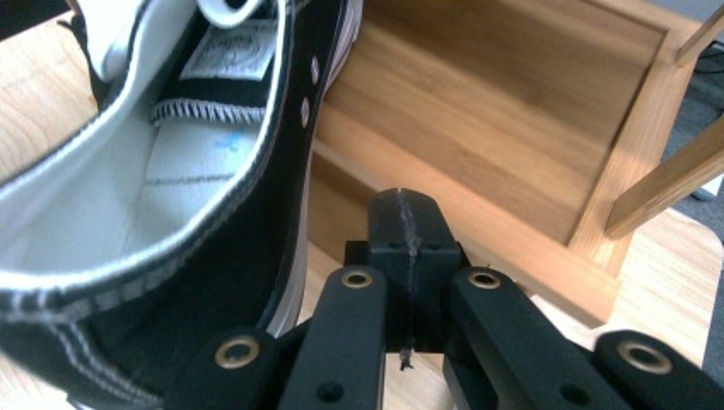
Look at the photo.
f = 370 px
How far is pixel 79,117 from where the picture was taken? No need to be exact. Tell me briefly. Maybe 40 centimeters.
Is the separation between pixel 637,64 and the camera under 50 centimeters? Yes or no? yes
How far into the scene is pixel 441,29, counting from the camera? No need to be exact. Answer in a sentence. It's 22 centimeters away.
Is pixel 519,316 at a shallower depth than pixel 407,117? Yes or no? yes
What's the distance from my viewpoint to pixel 446,248? No need to be exact. Tell me briefly. 8 centimeters.
What's the distance from my viewpoint to pixel 359,308? No need to be exact. Answer in a sentence. It's about 7 centimeters away.
